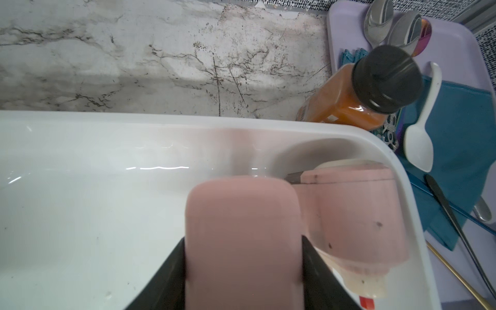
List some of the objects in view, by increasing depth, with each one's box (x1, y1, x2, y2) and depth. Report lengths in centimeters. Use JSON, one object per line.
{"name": "orange spice jar", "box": [296, 45, 423, 130], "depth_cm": 12.0}
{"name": "white plastic bin", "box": [0, 111, 440, 310], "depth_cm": 16.2}
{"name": "black stirring stick", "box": [425, 174, 496, 299], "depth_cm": 21.1}
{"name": "blue stick", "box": [406, 172, 496, 236], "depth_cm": 21.6}
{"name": "white plastic spoon", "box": [404, 62, 442, 172], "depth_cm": 22.1}
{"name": "teal cloth napkin", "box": [339, 48, 368, 67], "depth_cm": 24.2}
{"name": "metal spoon", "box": [388, 11, 422, 55], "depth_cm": 25.0}
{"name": "metal spoon", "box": [363, 0, 394, 49], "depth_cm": 25.1}
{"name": "metal spoon", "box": [412, 18, 432, 57], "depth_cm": 26.2}

